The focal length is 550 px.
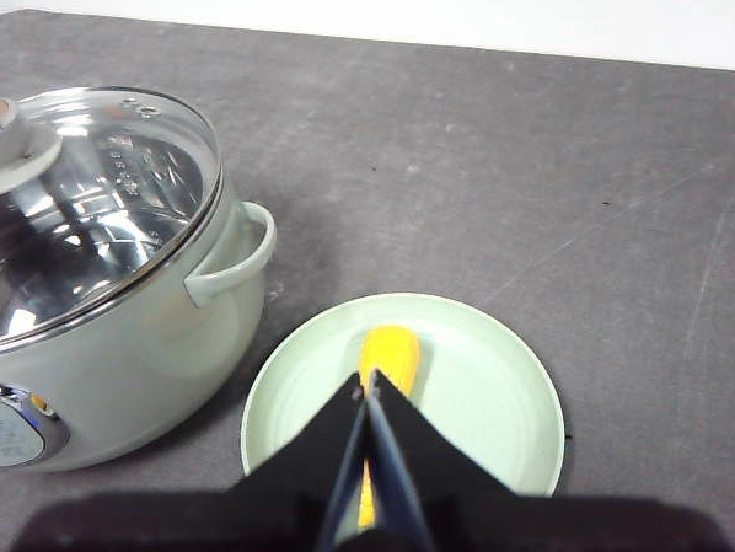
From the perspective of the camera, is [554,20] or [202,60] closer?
[554,20]

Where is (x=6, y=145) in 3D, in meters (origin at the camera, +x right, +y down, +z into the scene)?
(-0.201, -0.073, 0.310)

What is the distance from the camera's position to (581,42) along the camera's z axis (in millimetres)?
695

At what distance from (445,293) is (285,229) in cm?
16.8

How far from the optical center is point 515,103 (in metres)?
0.64

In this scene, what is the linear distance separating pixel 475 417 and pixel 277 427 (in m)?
0.13

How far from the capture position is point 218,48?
2.657 feet

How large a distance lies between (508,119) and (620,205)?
17.4 cm

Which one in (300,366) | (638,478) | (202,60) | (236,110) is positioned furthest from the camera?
(202,60)

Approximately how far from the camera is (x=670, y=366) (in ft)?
1.27

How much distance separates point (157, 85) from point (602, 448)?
68.4 centimetres

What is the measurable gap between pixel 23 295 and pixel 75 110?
13.9 cm

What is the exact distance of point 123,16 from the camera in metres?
0.93

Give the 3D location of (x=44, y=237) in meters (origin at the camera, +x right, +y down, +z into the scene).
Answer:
(-0.239, -0.028, 0.413)

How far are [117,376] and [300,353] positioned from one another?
13.0 centimetres

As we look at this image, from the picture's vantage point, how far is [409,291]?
1.493 ft

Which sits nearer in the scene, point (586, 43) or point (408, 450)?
point (408, 450)

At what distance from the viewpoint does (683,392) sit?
1.220 feet

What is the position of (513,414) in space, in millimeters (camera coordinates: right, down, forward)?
(96, 92, 365)

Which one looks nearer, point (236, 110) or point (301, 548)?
point (301, 548)

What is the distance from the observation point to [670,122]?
58.8 centimetres

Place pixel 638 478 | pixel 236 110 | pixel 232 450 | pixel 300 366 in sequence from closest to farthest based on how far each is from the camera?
pixel 638 478
pixel 232 450
pixel 300 366
pixel 236 110

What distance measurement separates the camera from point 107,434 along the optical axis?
0.33 meters
